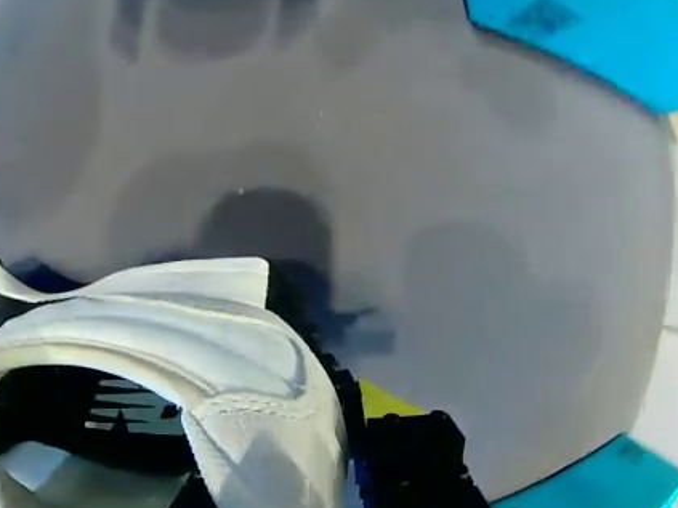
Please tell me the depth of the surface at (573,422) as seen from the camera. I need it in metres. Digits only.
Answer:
0.250
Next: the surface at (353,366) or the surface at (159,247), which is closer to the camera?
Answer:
surface at (159,247)
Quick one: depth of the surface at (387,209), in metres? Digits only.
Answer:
0.186
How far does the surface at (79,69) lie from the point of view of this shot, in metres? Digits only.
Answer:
0.138
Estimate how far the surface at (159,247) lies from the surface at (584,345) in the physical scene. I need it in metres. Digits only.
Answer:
0.336
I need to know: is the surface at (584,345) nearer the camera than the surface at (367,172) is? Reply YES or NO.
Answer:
NO
